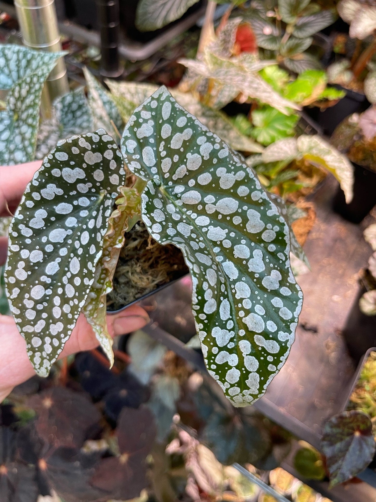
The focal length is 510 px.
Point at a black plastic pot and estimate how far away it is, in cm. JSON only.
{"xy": [338, 110], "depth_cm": 45.4}
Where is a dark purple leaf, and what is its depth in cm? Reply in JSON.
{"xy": [63, 416], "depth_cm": 34.6}
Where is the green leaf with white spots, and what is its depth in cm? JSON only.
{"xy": [217, 242], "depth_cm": 21.4}
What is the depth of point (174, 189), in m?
0.222
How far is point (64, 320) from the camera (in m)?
0.214
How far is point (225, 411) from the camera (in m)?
0.358
